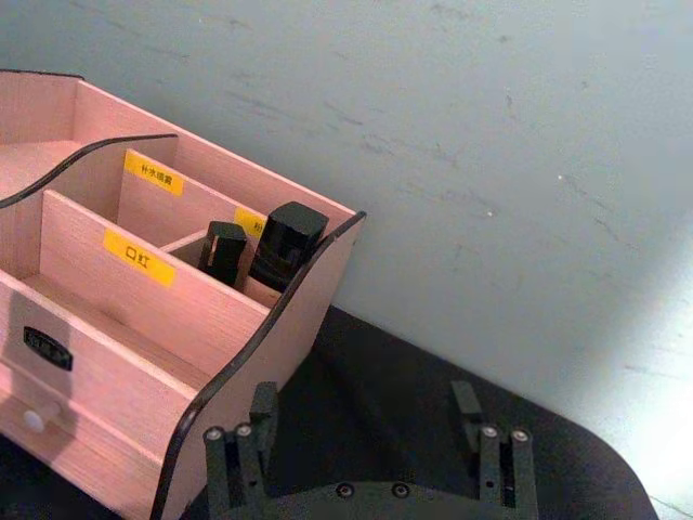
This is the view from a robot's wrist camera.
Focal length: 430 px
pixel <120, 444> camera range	214 mm
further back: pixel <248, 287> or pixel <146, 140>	pixel <146, 140>
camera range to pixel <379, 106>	374 mm
